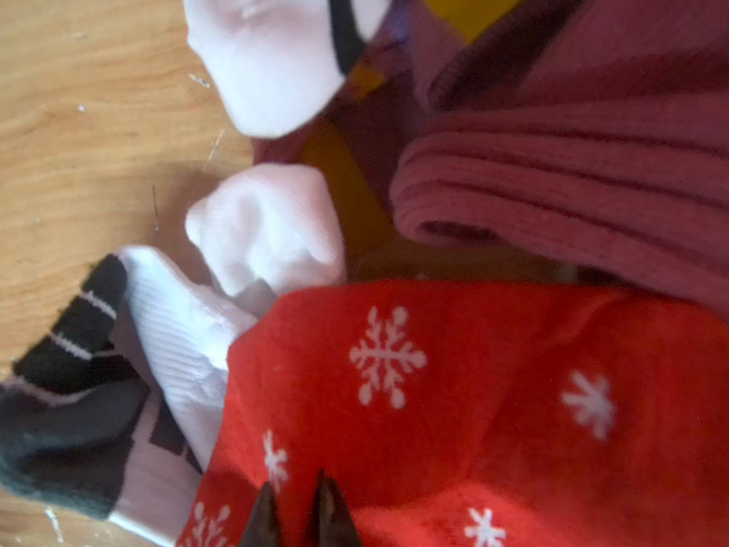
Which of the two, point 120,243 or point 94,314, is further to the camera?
point 120,243

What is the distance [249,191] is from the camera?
89mm

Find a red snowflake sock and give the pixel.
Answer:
(502, 423)

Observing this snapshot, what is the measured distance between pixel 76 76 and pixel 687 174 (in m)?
0.181

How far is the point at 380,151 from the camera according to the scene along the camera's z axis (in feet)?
0.407

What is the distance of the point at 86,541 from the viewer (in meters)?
0.174

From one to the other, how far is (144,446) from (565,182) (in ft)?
0.437

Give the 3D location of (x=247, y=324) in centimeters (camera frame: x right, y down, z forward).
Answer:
(-3.4, 1.4, 10.5)

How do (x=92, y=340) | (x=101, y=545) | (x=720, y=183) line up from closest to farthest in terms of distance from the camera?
(x=720, y=183), (x=92, y=340), (x=101, y=545)

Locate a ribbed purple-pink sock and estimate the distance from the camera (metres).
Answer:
(590, 191), 0.076 metres

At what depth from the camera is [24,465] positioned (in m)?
0.085

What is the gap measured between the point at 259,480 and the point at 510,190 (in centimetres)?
8.2

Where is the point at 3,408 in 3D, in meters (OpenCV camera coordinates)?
(-0.096, 0.033, 0.085)

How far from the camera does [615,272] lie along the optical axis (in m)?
0.078

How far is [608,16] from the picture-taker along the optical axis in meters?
0.079

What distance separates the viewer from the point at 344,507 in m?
0.081

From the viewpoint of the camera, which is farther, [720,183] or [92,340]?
[92,340]

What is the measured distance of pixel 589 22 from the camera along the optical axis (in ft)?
0.263

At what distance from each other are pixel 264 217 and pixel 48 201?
119mm
